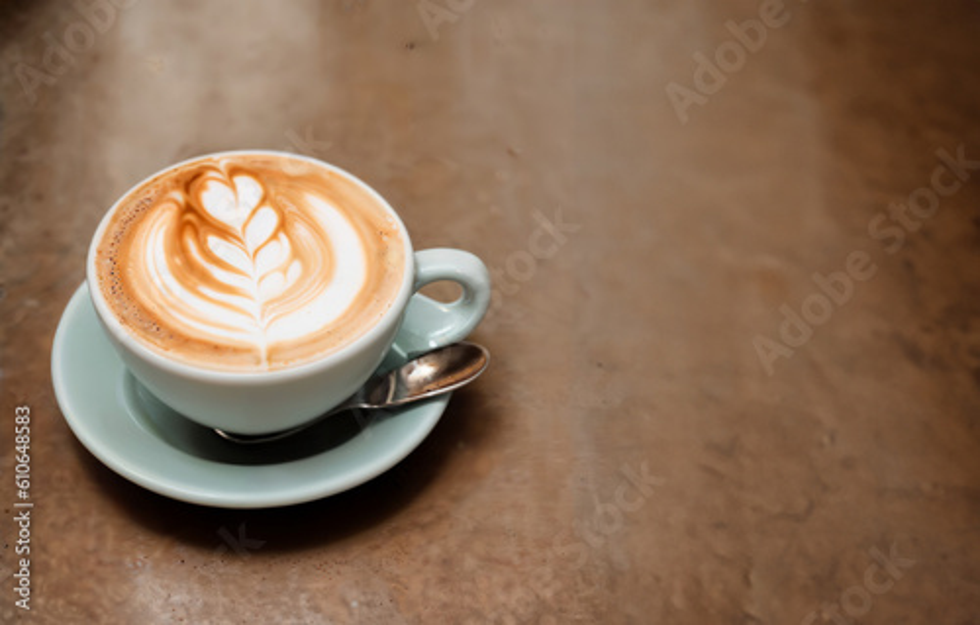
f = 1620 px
Checking: how far is the cup and saucer set from my camera right now, in centimetres?
About 53.1 cm.
What is the depth value of the white ceramic cup at column 302, row 379, in centimetres?
About 52.3 cm.
Tell me how far into the scene the saucer at column 208, row 455 sits, measured from the camera. (in centimetres)
About 56.1 cm.
What's the camera's distance to the spot at pixel column 14, row 40, in centimetres?
About 73.9 cm.
the spot at pixel column 767, row 196 further from lens than the spot at pixel column 193, row 173
Write 1 for yes and 0 for no.
1
Give the depth of the cup rim relative to the camera. (in centimetres)
About 51.9 cm.
Depth reading at the coffee cup at column 263, row 288, in centimetres?
About 54.7 cm.
How far are the cup rim at column 275, row 373 and the saucer at column 208, row 455 from each other, in centimetres?
About 5.9 cm.
